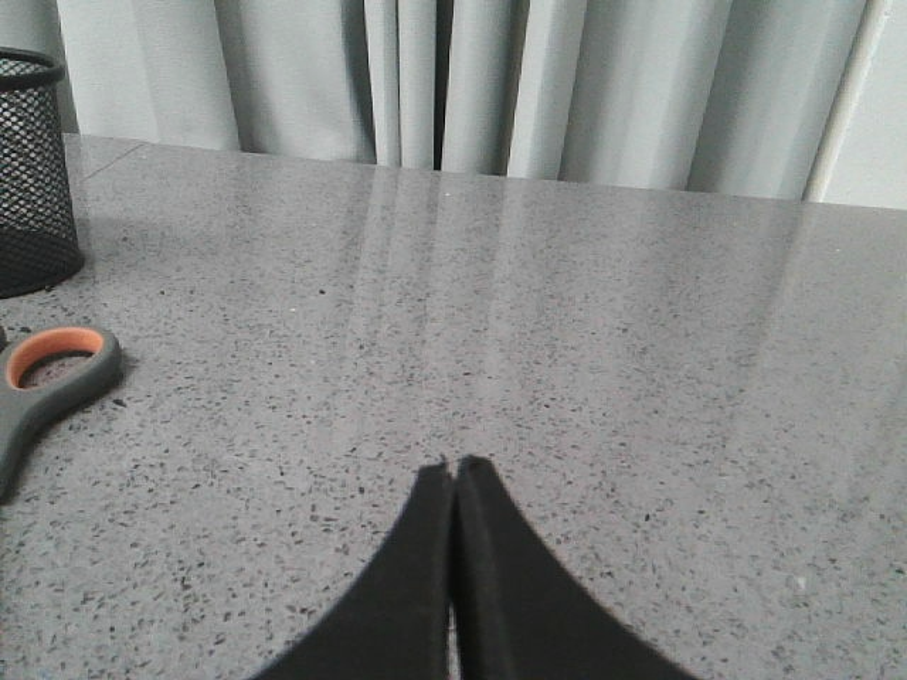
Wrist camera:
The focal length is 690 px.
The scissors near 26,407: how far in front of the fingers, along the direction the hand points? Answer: 4.4 in
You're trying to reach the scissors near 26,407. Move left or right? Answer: left
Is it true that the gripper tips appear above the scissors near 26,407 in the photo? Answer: no
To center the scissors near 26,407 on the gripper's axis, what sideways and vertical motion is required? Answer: 5.6 in left / 1.4 in down
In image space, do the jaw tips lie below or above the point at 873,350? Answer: below
